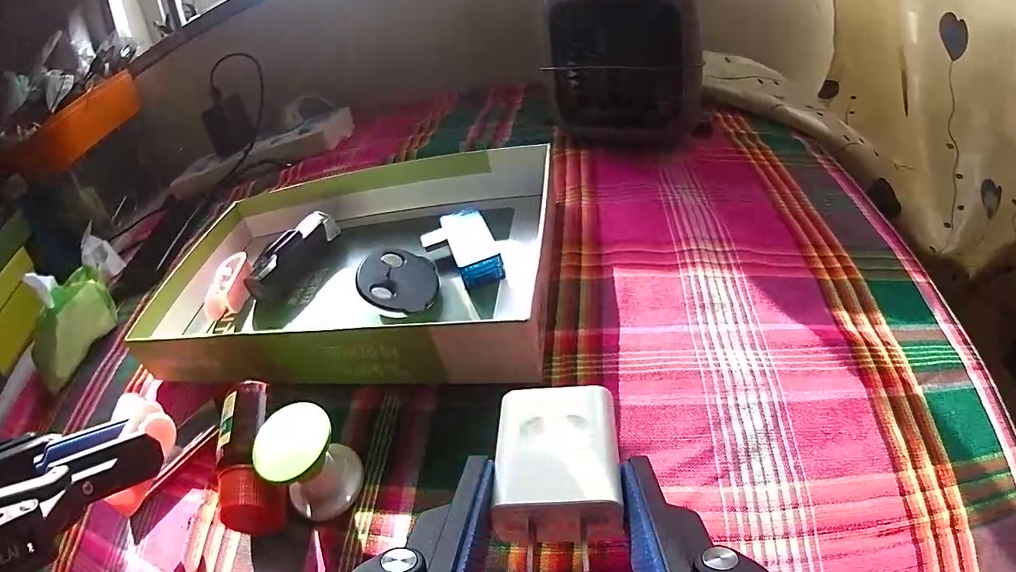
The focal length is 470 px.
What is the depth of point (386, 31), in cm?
41.7
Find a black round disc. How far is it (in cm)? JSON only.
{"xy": [400, 281], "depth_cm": 21.3}
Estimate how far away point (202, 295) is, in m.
0.254
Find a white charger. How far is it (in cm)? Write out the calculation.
Location: (557, 451)
Edge pixels: (550, 388), (558, 541)
Size in pixels = √((558 − 550)² + (541 − 388)²) = 153 px
True size ≈ 4.1 cm
Depth = focal length × true size / size in pixels = 470 × 4.1 / 153 = 12.6 cm
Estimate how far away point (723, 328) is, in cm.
19.6
